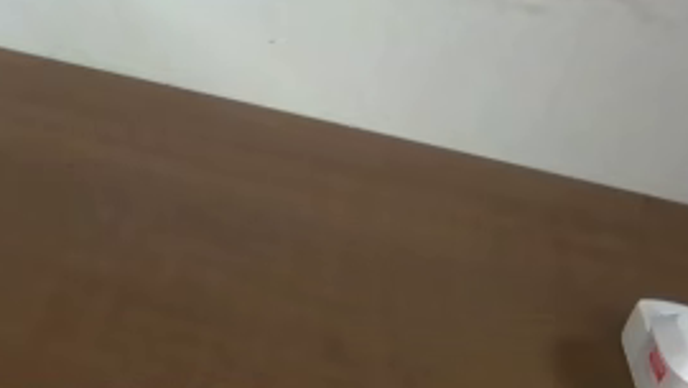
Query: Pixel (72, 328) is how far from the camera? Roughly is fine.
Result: approximately 366 mm
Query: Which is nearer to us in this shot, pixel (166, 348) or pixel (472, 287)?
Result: pixel (166, 348)
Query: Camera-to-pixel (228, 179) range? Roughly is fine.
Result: approximately 524 mm
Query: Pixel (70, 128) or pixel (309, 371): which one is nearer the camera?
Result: pixel (309, 371)
